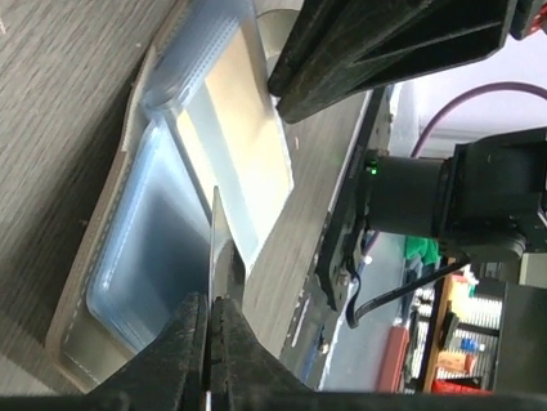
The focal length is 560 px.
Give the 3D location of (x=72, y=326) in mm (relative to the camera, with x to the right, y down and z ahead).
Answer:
(-46, 28, 123)

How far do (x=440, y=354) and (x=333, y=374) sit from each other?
2.47 metres

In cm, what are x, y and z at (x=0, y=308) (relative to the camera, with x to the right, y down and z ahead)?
(-6.5, 2.5, 12.5)

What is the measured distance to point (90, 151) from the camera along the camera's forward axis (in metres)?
0.15

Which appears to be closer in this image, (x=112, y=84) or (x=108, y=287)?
(x=108, y=287)

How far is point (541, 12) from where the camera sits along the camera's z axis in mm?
182

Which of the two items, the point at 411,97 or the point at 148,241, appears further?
the point at 411,97

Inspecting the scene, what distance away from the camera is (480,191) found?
407 millimetres

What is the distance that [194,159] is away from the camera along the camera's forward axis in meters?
0.18

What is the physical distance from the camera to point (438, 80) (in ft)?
2.43

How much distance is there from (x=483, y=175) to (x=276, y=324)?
188 millimetres

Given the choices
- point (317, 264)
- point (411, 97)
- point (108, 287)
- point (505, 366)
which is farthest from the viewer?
point (505, 366)

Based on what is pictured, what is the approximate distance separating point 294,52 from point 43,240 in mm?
108

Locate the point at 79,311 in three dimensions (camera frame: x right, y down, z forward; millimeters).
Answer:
(-45, 25, 124)

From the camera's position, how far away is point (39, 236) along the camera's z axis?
13.5 centimetres

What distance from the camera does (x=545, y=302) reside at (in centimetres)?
406.8

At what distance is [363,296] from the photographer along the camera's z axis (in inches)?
21.71

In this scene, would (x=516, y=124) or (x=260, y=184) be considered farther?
(x=516, y=124)

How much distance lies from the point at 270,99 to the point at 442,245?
0.26 meters

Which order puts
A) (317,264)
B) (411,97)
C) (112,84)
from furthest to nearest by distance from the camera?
(411,97) → (317,264) → (112,84)

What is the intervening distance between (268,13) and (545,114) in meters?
0.60

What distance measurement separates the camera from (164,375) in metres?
0.09

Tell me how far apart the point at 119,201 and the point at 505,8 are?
125mm
